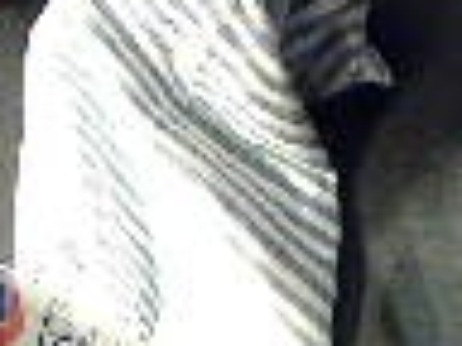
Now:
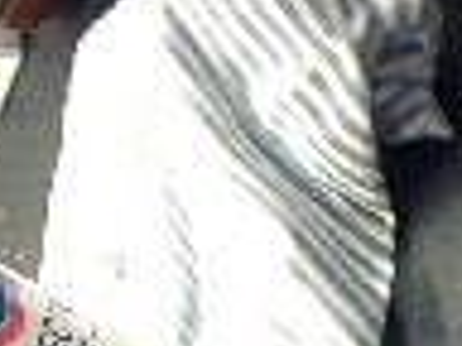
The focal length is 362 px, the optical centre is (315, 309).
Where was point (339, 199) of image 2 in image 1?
[273, 160]
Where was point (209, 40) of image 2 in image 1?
[127, 10]
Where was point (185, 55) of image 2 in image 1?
[105, 28]
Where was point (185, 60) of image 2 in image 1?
[105, 33]
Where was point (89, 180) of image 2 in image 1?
[45, 169]
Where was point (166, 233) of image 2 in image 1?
[118, 215]
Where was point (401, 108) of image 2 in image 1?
[331, 55]
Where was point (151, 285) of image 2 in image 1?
[109, 270]
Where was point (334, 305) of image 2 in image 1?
[275, 274]
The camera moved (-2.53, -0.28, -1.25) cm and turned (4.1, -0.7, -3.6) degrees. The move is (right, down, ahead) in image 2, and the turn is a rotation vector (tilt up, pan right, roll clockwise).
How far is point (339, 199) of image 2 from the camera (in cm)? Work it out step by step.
In image 1: (273, 160)
Lens distortion: too large to triangulate
Depth ~ 18.4 cm
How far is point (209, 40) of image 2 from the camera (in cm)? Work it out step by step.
In image 1: (127, 10)
Lens distortion: too large to triangulate
Depth ~ 15.0 cm
